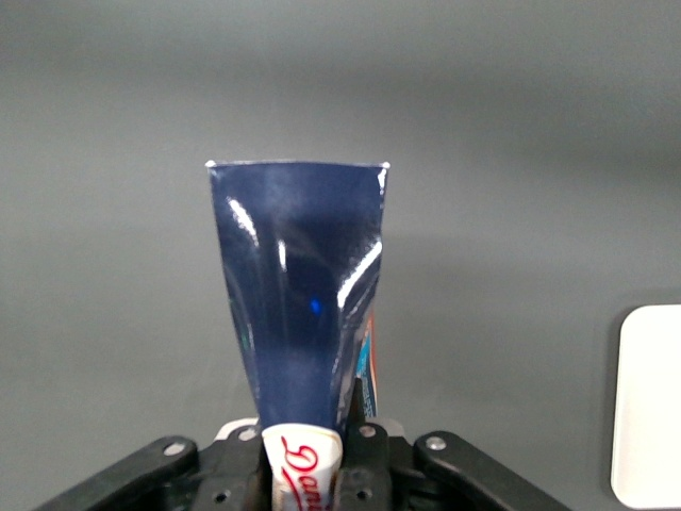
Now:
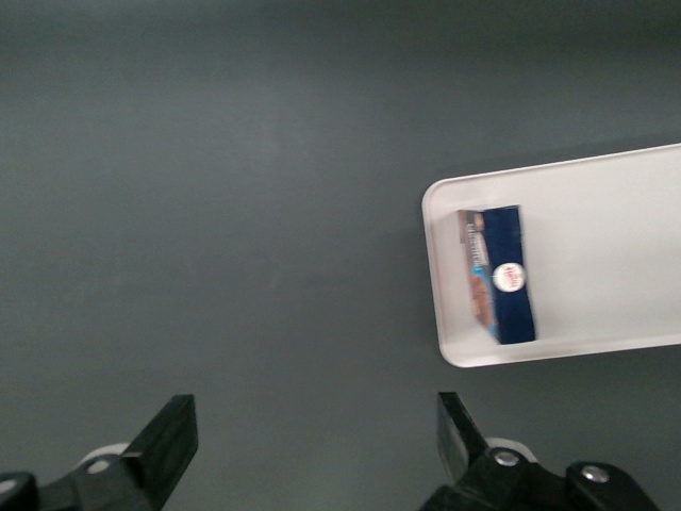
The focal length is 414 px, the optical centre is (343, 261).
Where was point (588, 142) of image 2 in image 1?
out of view
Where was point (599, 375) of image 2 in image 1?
out of view
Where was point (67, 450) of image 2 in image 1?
out of view
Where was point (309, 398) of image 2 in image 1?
out of view
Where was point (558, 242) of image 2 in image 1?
out of view
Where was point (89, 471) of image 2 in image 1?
on the gripper
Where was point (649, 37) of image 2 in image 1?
out of view
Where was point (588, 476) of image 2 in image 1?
on the gripper
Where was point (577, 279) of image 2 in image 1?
out of view
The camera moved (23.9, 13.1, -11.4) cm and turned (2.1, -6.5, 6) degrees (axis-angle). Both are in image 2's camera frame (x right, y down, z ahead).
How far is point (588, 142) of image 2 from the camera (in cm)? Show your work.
In image 1: out of view, so can't triangulate
Depth by eye: about 51.3 cm
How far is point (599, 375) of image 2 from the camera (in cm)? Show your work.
In image 1: out of view, so can't triangulate
Depth by eye: about 54.5 cm
